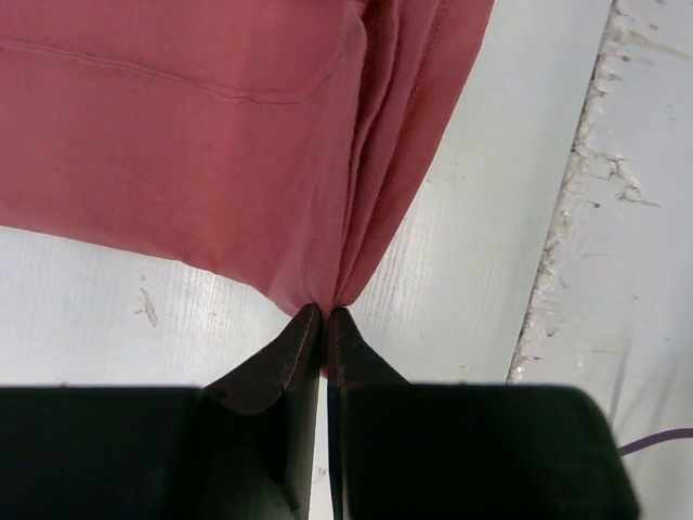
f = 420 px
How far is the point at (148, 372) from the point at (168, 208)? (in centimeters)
12.2 cm
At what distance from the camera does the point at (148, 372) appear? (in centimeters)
30.9 cm
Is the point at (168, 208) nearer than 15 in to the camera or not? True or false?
true
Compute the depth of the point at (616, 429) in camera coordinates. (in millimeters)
375 mm
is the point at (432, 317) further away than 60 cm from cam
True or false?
false
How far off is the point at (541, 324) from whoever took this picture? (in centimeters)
34.5 cm
